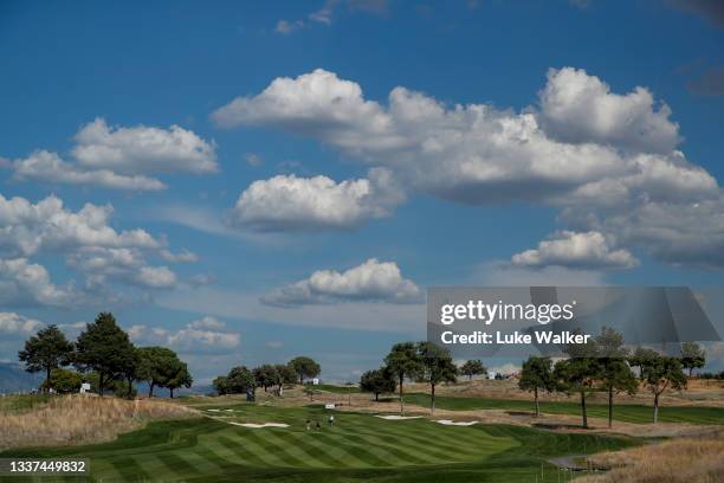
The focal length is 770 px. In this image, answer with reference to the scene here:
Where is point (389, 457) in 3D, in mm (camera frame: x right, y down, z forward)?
(2265, 17589, 63094)

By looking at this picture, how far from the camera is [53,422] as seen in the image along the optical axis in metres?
72.4

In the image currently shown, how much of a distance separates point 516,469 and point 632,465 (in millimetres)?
8725

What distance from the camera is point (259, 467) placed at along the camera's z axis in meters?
55.6

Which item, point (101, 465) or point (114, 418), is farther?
point (114, 418)

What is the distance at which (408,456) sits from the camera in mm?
64812

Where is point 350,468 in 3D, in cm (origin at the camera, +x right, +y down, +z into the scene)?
(-82, 1656, 5662)

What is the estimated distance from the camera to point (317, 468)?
184ft

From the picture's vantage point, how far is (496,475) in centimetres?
4869

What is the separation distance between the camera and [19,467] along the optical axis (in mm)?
52125

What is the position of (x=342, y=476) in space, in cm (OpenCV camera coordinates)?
(-124, 1488, 4906)

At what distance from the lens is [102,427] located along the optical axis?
72.4 metres

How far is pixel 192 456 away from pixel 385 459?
15129 mm

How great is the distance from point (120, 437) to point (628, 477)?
46934mm

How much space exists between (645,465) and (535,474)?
826 cm

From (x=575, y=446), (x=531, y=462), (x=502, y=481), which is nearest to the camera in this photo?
(x=502, y=481)

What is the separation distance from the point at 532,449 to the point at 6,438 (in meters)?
48.0

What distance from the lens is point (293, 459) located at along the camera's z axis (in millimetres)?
60031

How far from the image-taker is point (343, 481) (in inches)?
1852

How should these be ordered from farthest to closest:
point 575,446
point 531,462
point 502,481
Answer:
point 575,446 → point 531,462 → point 502,481

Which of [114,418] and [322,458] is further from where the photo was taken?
[114,418]

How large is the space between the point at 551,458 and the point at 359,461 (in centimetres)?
1668

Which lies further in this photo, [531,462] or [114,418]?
[114,418]
